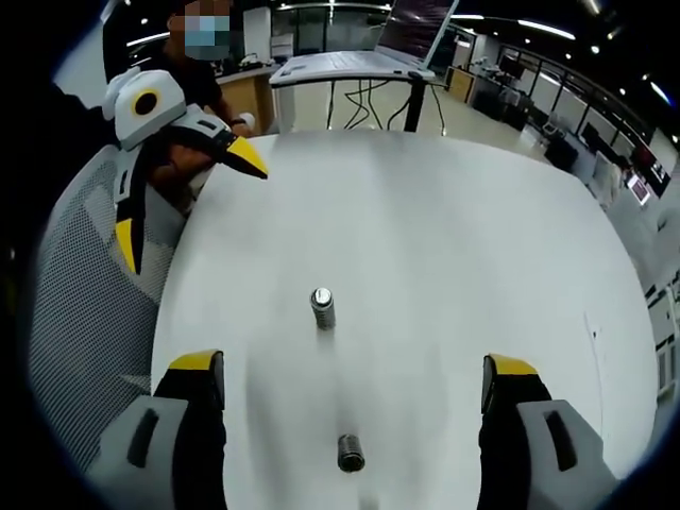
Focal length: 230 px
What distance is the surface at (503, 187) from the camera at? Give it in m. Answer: Maybe 0.339 m.
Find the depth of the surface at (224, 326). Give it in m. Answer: About 0.184 m from the camera.
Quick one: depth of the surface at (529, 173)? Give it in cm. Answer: About 39.9 cm.
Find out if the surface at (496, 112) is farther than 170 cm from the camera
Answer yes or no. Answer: yes
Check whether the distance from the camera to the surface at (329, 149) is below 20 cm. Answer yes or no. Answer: no
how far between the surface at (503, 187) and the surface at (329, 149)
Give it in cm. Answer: Close to 33.1 cm.
